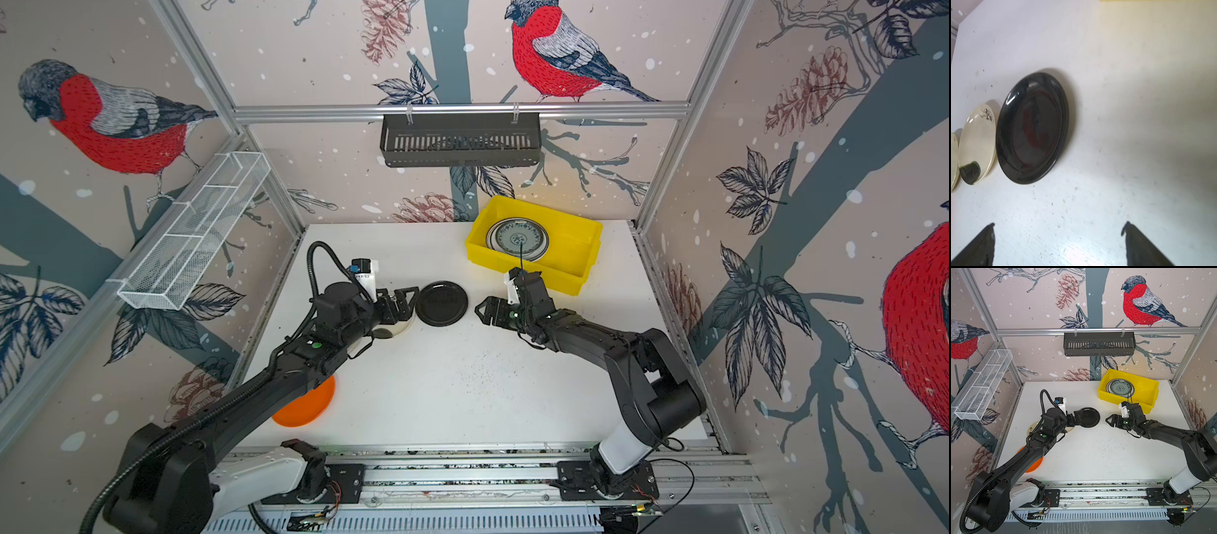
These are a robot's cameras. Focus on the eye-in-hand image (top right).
- Could you tell me how far to the left or right the black plate seen at <1033, 128> is from the fingers?
A: 1.5 inches left
B: 1.5 inches right
- A
- how far ahead along the gripper direction is the black plate seen at <1033, 128>
A: 9.6 inches
B: 6.3 inches
- B
